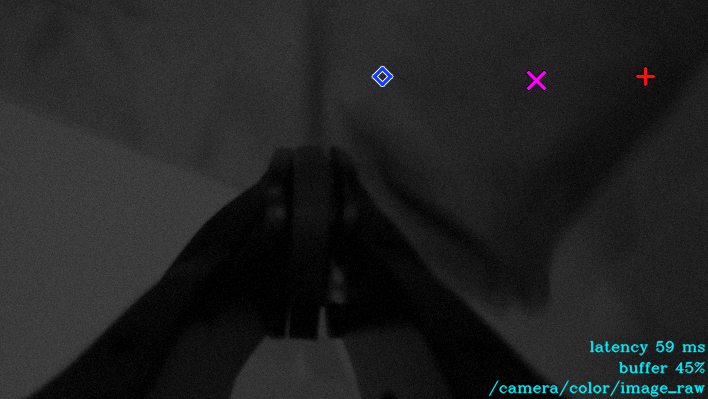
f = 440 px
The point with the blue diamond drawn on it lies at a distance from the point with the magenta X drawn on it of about 5.6 cm.
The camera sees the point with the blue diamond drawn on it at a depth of 17.1 cm.
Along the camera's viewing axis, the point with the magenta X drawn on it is 16.9 cm out.
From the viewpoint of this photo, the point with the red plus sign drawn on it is 16.8 cm away.
